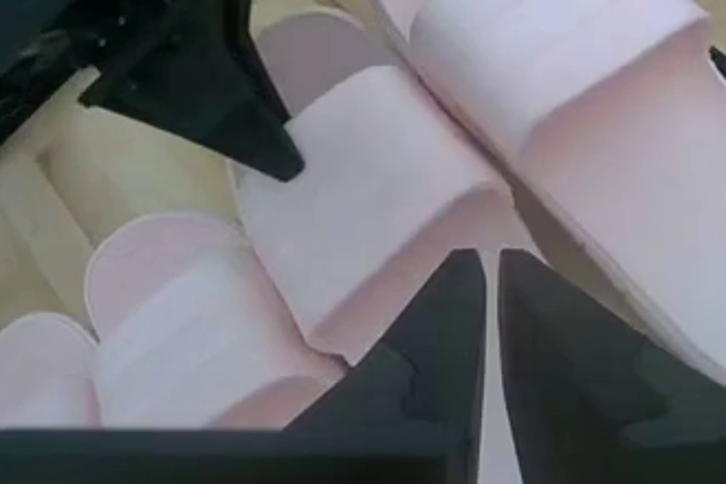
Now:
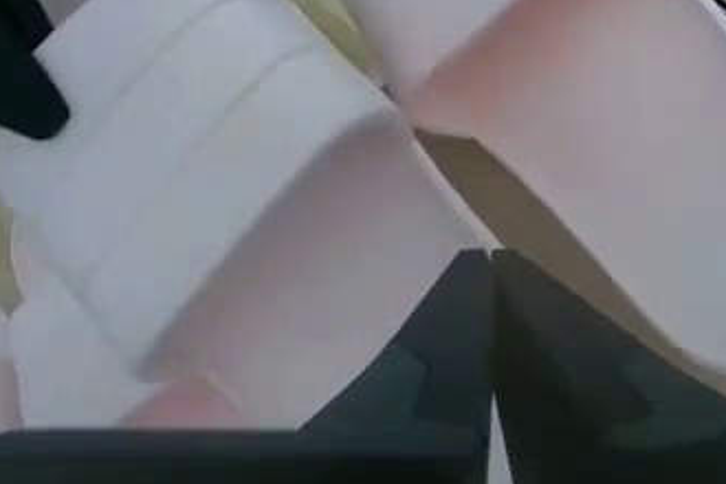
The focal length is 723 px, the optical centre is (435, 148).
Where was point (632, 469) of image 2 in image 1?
on the gripper
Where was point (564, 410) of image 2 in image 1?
on the gripper
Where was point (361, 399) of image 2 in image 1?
on the gripper
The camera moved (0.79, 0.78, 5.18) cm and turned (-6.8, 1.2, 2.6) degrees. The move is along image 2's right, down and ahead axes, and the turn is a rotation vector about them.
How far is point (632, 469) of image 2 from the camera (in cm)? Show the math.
In image 1: it moves with the camera, so can't triangulate
Depth ≈ 5.6 cm
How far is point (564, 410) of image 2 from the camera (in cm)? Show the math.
In image 1: it moves with the camera, so can't triangulate
Depth ≈ 7.2 cm
